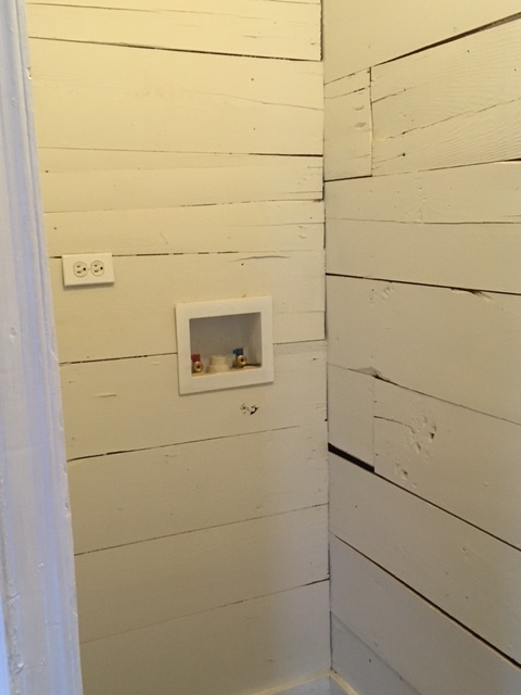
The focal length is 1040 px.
In reality, the white recessed box at pixel (223, 342) is 0.22 meters wide.
The true length of the duplex electrical outlet at pixel (88, 269), not its pixel size, is 0.11 meters.
